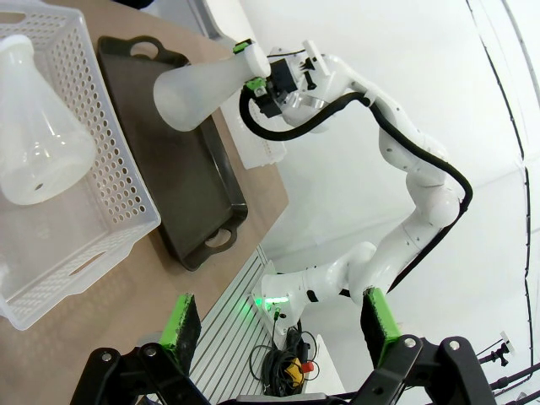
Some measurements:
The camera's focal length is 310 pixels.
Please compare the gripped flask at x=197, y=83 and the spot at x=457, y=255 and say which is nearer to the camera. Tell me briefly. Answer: Looks like the gripped flask at x=197, y=83.
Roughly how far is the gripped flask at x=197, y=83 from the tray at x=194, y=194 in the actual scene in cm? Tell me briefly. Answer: The distance is about 20.1 centimeters.
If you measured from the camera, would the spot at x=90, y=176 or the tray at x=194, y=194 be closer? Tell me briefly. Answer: Closer: the spot at x=90, y=176
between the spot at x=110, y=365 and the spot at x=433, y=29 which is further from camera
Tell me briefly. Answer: The spot at x=433, y=29, it's more distant.
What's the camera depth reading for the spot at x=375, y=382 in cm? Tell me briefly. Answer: Its depth is about 7.5 centimeters.
